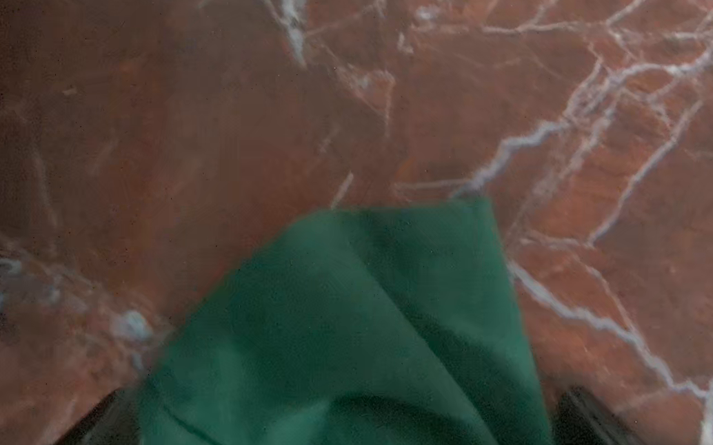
[INFO] nearest to cam (the surface at [694, 302]|the surface at [56, 350]): the surface at [56, 350]
[INFO] the surface at [558, 111] depth: 0.15 m
[INFO] distance from camera to the surface at [687, 409]: 0.15 m
[INFO] distance from camera to the surface at [577, 169]: 0.15 m
[INFO] direct distance the surface at [532, 88]–the surface at [694, 302]: 0.08 m
[INFO] depth of the surface at [532, 88]: 0.14 m
